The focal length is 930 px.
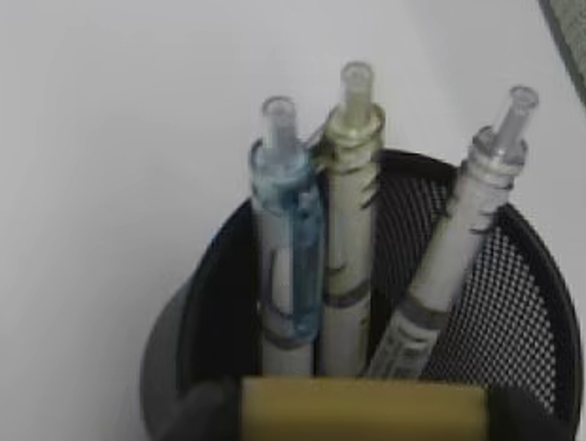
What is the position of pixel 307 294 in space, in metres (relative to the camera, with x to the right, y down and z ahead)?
(0.003, 0.015, 0.187)

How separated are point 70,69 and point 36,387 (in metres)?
0.093

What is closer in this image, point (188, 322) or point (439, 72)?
point (188, 322)

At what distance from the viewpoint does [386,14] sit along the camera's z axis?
310 millimetres

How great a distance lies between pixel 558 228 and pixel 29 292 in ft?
0.555

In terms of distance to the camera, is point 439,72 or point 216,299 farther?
point 439,72

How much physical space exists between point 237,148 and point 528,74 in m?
0.107

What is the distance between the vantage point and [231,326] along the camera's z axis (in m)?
0.191

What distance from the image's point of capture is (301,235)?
0.175m

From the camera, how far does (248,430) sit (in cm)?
11.1

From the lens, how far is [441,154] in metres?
0.304

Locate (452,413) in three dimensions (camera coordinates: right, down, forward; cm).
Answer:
(1.9, 2.3, 11.0)

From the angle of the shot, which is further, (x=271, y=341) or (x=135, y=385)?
(x=135, y=385)

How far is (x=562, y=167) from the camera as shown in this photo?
31.3 cm

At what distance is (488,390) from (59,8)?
0.696ft

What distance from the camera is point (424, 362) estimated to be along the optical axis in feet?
0.697

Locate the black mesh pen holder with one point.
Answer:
(539,334)

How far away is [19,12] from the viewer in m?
0.282
